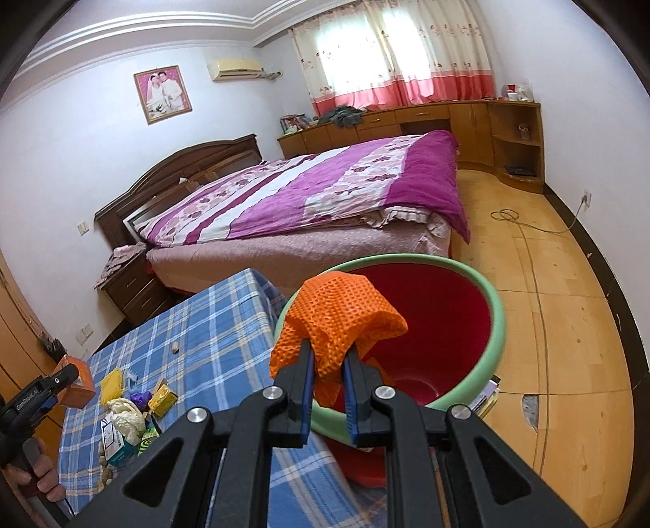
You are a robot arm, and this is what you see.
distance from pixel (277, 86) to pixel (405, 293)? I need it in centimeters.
399.7

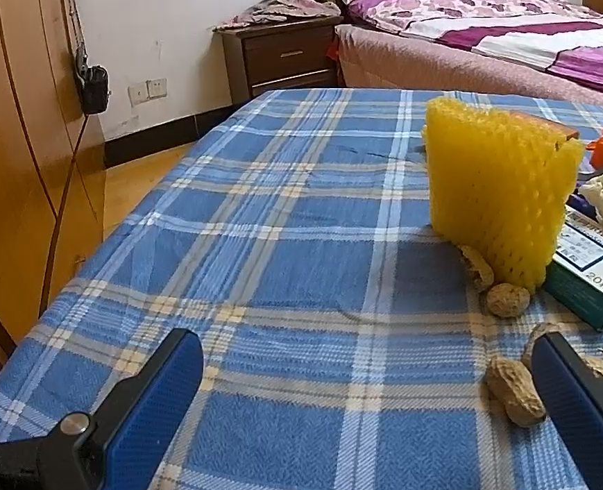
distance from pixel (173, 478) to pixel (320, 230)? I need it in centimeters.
15.7

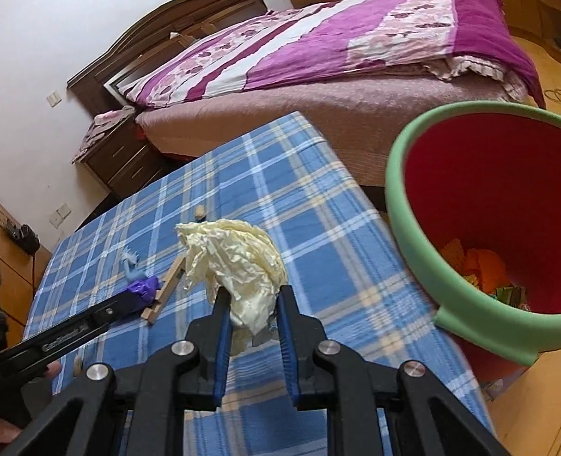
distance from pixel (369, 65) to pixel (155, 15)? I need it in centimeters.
200.8

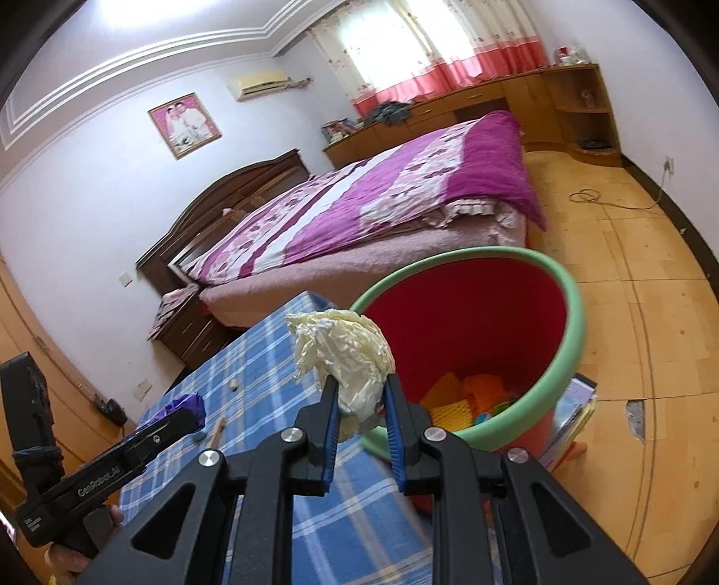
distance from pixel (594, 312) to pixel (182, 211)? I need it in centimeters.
271.4

